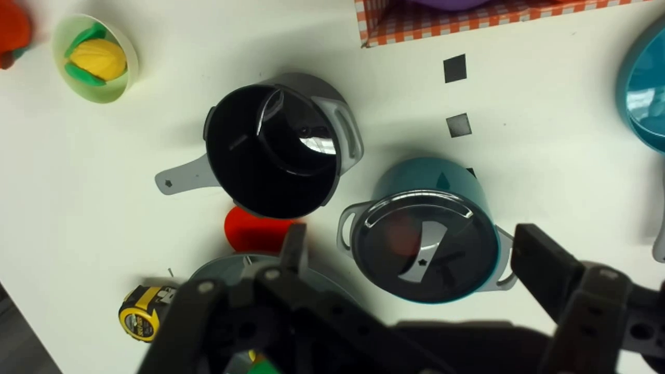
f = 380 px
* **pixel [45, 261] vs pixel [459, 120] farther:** Pixel [45, 261].
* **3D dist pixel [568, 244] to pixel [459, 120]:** 16.4 centimetres.
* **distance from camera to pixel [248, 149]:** 35.6 centimetres.
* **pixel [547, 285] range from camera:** 13.3 centimetres.
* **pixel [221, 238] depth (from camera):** 46.2 centimetres.
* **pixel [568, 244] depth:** 36.4 centimetres.
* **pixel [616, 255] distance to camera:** 35.8 centimetres.
